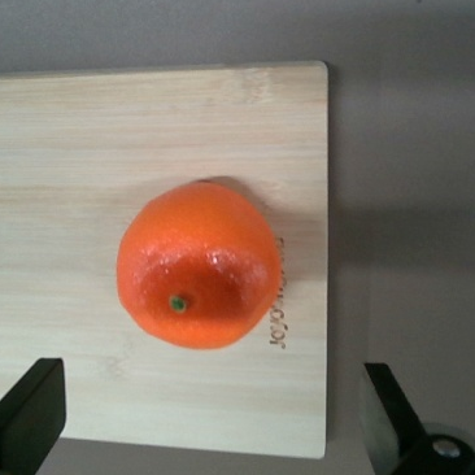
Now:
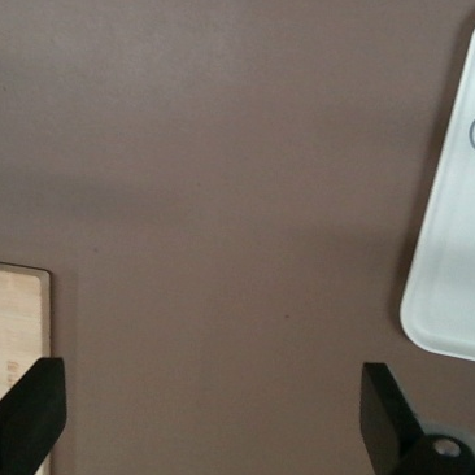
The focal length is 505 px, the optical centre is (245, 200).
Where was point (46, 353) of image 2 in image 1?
[326, 214]
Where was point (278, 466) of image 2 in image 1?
out of view
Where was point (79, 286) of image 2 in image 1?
[386, 79]
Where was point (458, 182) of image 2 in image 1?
out of view
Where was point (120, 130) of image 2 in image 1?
out of view
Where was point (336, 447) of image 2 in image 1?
out of view
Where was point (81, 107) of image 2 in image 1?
out of view
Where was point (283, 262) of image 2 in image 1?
out of view
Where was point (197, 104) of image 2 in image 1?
out of view
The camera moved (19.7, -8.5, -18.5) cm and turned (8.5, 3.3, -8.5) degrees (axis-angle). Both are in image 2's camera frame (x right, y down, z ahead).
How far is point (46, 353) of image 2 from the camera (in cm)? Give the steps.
Same point in image 1: (326, 214)
Lens distortion: small
Corrected for the turn = (326, 214) rotated by (-8.5, -3.3, 8.5) degrees = (289, 299)
Shift in x = 289 - 46 = 243 px
Pixels from centre = 289 - 245 = 44 px
Depth = (focal length · move right - pixels from centre · move ahead) / shift = (505 · 19.7 - 44 · (-18.5)) / 243 = (9948.5 - (-814)) / 243 = 10762.5 / 243 = 44.3 cm
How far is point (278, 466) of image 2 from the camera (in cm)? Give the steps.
Same point in image 1: out of view, so can't triangulate
Depth by eye ≈ 44.3 cm
